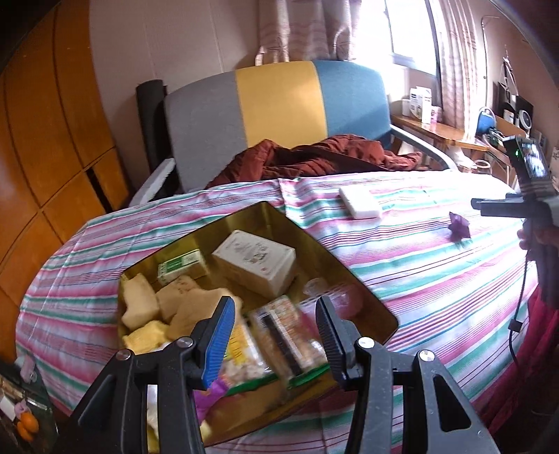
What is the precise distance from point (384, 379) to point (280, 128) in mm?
1020

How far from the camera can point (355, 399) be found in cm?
16.2

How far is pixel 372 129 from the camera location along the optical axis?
2.948ft

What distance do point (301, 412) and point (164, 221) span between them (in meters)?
0.470

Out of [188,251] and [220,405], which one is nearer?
[220,405]

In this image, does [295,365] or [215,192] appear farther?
[215,192]

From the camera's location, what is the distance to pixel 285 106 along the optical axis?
0.840 metres

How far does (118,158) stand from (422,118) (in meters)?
1.959

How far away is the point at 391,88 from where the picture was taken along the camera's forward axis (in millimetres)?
992

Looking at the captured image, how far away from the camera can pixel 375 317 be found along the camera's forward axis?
201mm

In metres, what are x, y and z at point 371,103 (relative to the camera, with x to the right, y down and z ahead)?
(0.489, -0.710, 0.832)

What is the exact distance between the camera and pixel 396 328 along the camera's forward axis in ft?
0.544

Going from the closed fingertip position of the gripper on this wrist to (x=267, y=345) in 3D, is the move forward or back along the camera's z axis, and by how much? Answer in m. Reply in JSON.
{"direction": "forward", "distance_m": 0.069}

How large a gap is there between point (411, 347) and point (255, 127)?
0.987 meters

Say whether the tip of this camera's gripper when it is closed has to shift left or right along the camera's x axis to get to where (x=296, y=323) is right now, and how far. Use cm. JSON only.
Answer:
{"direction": "right", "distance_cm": 2.3}

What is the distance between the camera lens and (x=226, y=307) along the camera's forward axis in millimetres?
108

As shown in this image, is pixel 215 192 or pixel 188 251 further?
pixel 215 192

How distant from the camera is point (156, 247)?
1.291 ft

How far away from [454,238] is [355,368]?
39.4 cm

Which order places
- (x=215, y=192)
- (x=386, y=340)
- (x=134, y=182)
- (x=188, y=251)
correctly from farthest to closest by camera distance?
1. (x=134, y=182)
2. (x=215, y=192)
3. (x=188, y=251)
4. (x=386, y=340)

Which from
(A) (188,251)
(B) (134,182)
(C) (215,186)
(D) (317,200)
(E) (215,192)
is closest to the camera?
(A) (188,251)

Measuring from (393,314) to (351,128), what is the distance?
0.999 m

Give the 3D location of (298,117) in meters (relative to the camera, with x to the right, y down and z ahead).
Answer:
(0.111, -0.586, 0.868)

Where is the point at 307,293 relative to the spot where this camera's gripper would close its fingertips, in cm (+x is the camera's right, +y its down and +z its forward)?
(3.8, 2.1, 10.8)

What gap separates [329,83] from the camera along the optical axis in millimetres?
789

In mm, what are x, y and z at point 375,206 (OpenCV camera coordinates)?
(185, -68, 361)

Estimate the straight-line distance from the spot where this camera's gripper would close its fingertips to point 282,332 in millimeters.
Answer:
95
